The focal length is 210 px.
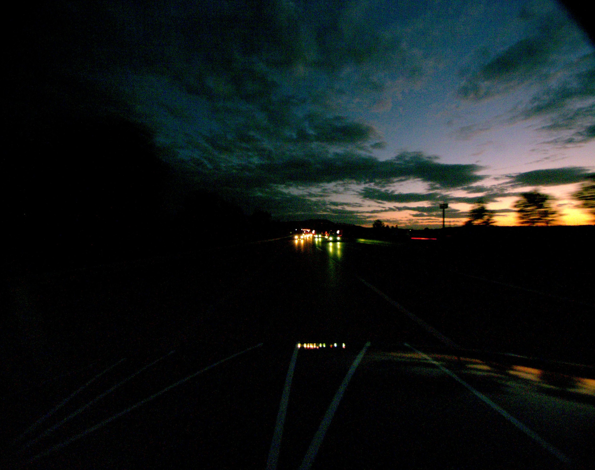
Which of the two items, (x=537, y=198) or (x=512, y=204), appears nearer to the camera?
(x=537, y=198)

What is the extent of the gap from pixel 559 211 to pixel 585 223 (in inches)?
151

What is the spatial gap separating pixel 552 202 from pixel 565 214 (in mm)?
2081

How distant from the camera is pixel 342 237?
51.2m

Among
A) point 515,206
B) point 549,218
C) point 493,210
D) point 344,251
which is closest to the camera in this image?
point 344,251

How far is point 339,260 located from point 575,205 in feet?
104

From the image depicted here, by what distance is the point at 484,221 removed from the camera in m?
38.6

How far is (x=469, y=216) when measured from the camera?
130 ft

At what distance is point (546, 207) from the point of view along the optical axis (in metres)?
28.7

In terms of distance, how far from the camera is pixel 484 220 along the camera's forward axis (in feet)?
128

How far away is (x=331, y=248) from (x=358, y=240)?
13.5m

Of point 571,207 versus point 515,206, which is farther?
point 515,206

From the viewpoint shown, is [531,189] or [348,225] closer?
[531,189]

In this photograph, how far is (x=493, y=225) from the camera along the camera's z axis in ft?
116

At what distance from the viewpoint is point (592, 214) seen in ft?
74.7

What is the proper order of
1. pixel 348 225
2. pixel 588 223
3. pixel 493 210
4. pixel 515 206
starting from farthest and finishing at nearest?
pixel 348 225, pixel 493 210, pixel 515 206, pixel 588 223

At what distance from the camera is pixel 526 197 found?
29.0 m

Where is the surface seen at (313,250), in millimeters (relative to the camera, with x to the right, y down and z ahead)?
(1513, 1342, 20928)

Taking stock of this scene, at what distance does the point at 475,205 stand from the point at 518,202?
7044mm

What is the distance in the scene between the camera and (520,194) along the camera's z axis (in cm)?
2998

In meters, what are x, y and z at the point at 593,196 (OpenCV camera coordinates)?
(33.86, -4.73, 23.98)

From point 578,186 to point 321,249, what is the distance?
102 ft

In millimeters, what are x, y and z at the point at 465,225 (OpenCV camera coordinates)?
(33439, -2474, 41945)
